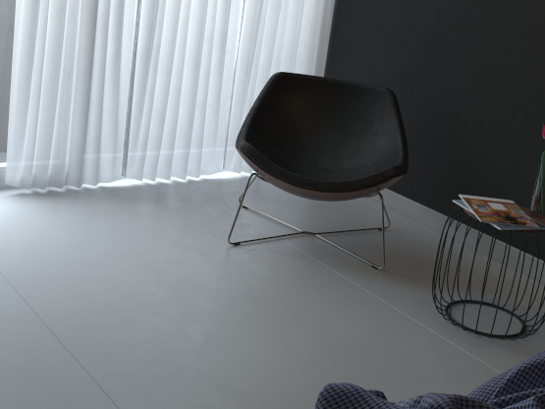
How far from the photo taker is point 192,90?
14.6 ft

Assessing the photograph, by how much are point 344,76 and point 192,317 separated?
2.16m

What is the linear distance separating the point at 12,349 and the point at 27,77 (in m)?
1.59

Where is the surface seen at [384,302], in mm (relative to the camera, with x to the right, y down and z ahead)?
(442, 384, 3476)

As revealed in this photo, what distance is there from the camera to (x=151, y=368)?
9.01 ft

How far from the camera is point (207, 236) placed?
3893mm

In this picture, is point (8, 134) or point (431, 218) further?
point (431, 218)

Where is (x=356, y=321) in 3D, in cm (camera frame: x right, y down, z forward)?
(31, 43, 327)

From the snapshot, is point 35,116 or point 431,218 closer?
point 35,116

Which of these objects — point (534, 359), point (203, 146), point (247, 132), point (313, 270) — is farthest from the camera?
point (203, 146)

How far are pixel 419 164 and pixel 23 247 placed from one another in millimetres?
2024

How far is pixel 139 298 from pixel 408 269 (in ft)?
4.11

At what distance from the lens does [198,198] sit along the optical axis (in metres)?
4.38

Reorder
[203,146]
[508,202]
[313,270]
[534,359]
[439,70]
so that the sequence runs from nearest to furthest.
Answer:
[534,359]
[508,202]
[313,270]
[439,70]
[203,146]

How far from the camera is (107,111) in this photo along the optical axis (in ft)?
13.9

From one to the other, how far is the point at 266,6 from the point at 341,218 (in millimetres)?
1197

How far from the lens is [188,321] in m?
3.09

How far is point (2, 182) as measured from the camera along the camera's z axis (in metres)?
4.11

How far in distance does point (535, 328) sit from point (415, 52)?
5.25 feet

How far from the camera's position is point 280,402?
266 cm

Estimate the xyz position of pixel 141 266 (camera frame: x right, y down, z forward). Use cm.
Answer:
(-52, 25, 348)

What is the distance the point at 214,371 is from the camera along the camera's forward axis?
2.78 metres

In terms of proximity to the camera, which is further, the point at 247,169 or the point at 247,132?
the point at 247,169
